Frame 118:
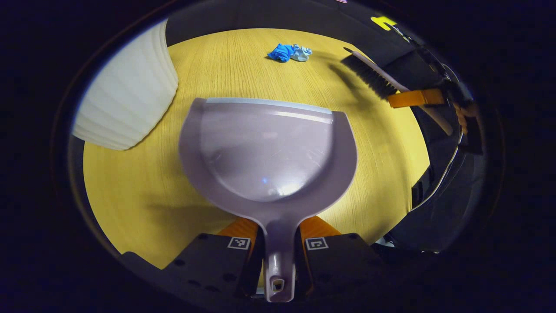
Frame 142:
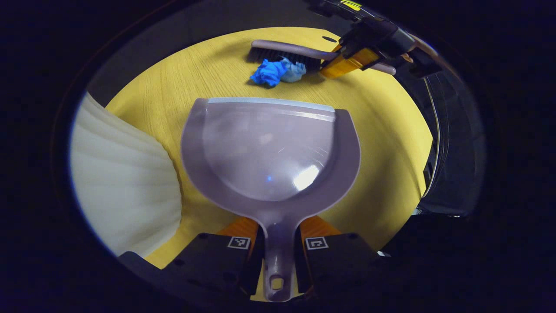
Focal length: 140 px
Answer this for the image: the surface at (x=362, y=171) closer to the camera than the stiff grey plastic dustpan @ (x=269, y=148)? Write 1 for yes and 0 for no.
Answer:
0
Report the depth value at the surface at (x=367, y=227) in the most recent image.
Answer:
19.5 centimetres
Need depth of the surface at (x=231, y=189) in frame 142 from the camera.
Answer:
14.9 centimetres
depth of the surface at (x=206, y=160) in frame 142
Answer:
15.2 centimetres
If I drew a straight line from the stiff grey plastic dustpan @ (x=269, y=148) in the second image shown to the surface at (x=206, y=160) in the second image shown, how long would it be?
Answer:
7.9 centimetres
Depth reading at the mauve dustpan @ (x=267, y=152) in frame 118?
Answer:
16.5 centimetres
